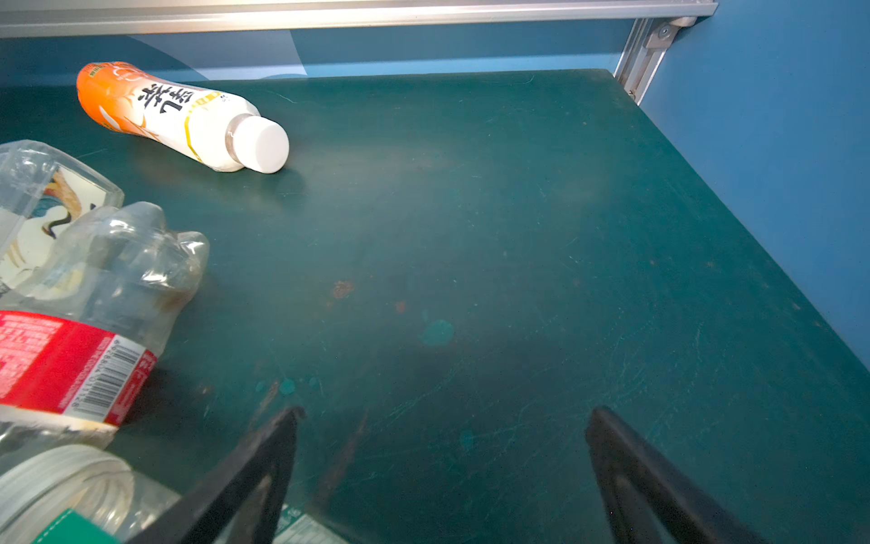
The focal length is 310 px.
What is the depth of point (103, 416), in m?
0.135
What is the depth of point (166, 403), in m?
0.162
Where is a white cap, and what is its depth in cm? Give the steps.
Pixel: (261, 144)
Endpoints: (251, 168), (269, 120)
Span in pixels = √((269 − 251)² + (168 − 120)²) = 51 px
Real span ≈ 4.0 cm
Depth = focal length × real span ÷ span in pixels = 310 × 4.0 ÷ 51 = 24.3 cm
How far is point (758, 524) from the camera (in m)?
0.140
